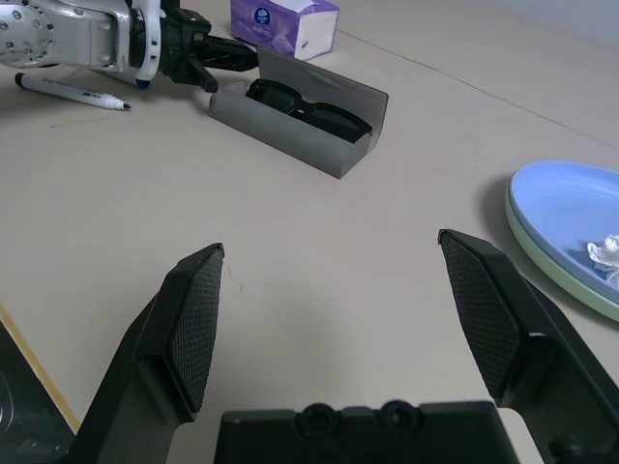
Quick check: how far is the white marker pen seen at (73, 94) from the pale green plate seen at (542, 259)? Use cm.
around 44.6cm
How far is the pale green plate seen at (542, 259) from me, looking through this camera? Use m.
around 0.278m
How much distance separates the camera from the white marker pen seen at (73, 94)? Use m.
around 0.374m
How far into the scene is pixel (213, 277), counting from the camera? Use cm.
around 11.8cm
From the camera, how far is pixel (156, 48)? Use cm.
around 33.2cm
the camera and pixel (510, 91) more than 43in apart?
no
